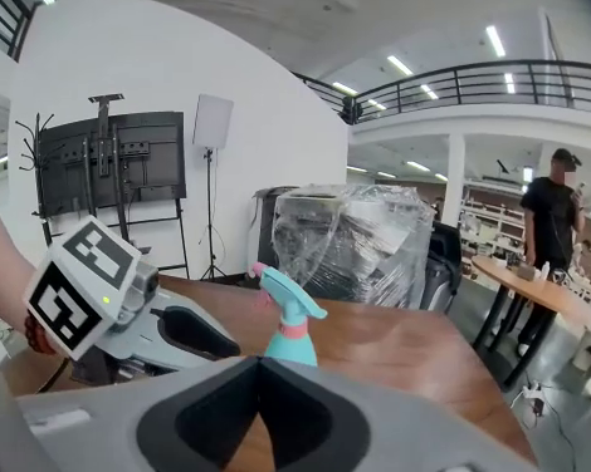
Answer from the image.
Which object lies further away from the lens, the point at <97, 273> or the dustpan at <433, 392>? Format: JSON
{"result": null}
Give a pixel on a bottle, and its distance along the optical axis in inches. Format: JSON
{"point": [292, 345], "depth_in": 7}
